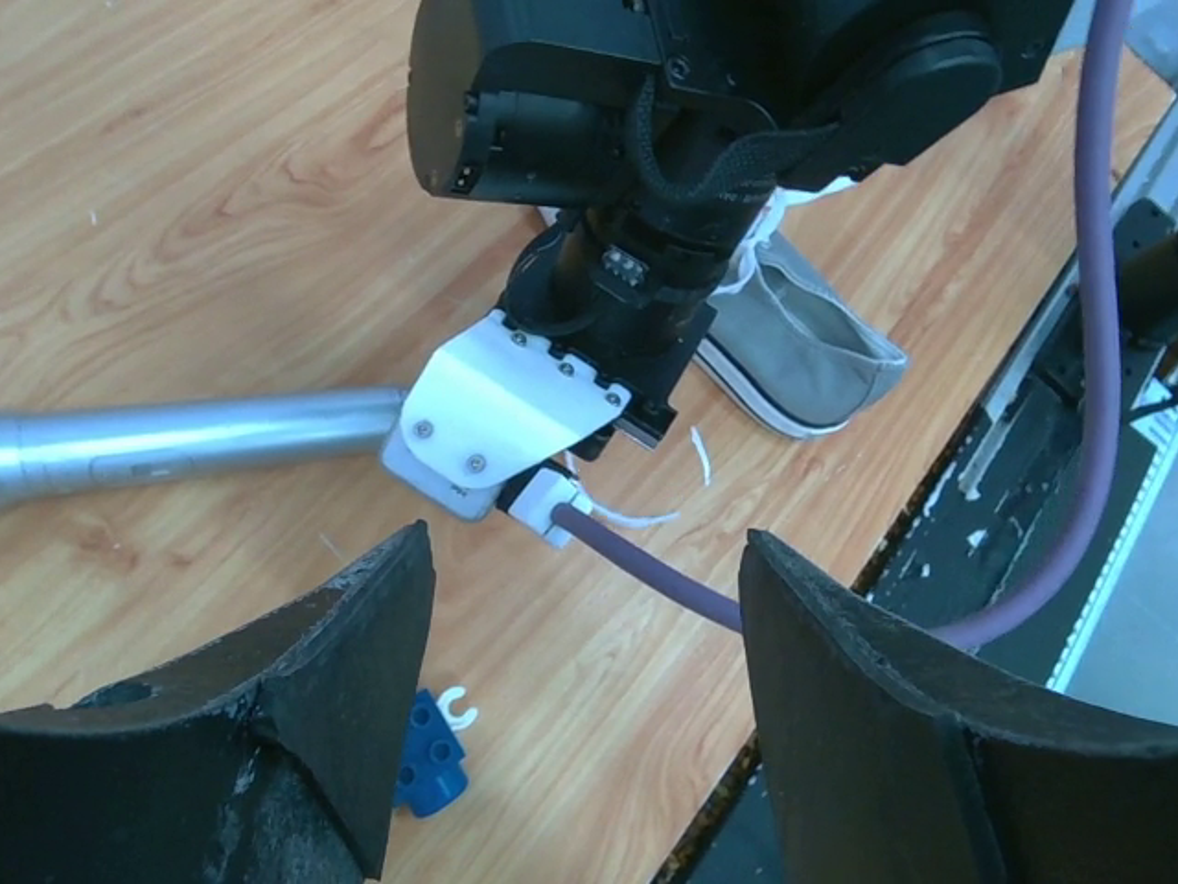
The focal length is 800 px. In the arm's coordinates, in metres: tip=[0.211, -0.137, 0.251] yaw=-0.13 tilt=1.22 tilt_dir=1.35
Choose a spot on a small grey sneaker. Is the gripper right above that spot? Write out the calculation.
Small grey sneaker: at (803, 363)
Spot straight below the gripper: (460, 642)
Error right in the picture: about 0.165 m
Error up in the picture: about 0.143 m
Picture right, in the arm's axes = (cos(yaw), sin(yaw)) = (cos(-0.13), sin(-0.13)) = (0.992, -0.130)
Picture up, in the arm's axes = (-sin(yaw), cos(yaw)) = (0.130, 0.992)
Move = error right * picture right + error up * picture up = 0.165 * (0.992, -0.130) + 0.143 * (0.130, 0.992) = (0.182, 0.120) m
Target = tip + move = (0.211, -0.137) + (0.182, 0.120) = (0.393, -0.017) m
Length of the move = sqrt(0.182^2 + 0.120^2) = 0.218 m
Lined up (within 0.02 m)? 0.218 >= 0.02, so no
